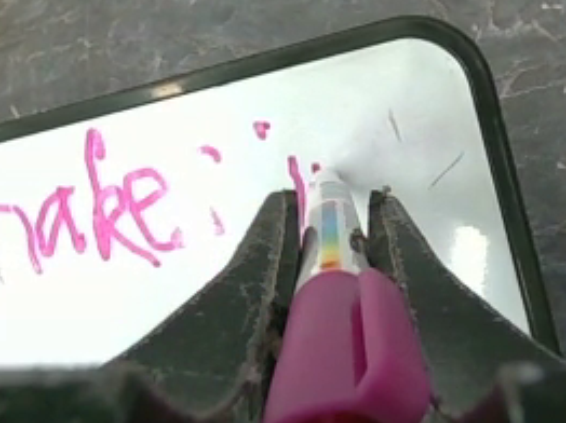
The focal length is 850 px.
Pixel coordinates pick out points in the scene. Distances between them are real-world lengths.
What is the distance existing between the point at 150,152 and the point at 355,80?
0.064 meters

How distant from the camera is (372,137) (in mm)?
212

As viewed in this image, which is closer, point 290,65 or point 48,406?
point 48,406

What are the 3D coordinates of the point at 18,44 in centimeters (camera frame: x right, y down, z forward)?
(-15.9, -10.1, 51.2)

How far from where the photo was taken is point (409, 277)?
0.105 meters

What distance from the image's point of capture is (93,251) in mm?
254

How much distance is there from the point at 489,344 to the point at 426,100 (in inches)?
5.01

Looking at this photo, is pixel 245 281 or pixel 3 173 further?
pixel 3 173

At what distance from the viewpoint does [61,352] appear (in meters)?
0.268

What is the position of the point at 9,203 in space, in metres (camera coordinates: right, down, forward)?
(-0.082, -0.003, 0.261)

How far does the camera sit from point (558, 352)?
0.693ft

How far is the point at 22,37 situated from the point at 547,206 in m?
0.340

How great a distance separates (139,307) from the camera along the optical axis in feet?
0.829

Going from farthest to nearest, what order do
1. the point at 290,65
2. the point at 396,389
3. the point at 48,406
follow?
1. the point at 290,65
2. the point at 396,389
3. the point at 48,406

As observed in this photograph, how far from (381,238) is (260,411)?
0.052 meters

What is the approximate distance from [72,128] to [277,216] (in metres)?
0.129

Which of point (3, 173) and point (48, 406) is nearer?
point (48, 406)

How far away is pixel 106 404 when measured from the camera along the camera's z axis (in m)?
0.040

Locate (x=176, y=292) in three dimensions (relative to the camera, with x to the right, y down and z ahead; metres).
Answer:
(-0.030, 0.022, 0.247)

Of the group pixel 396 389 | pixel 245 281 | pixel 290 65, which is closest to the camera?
pixel 396 389

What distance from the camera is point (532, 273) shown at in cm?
20.7

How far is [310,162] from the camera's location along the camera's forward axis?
0.220 m

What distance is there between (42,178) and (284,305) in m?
0.170
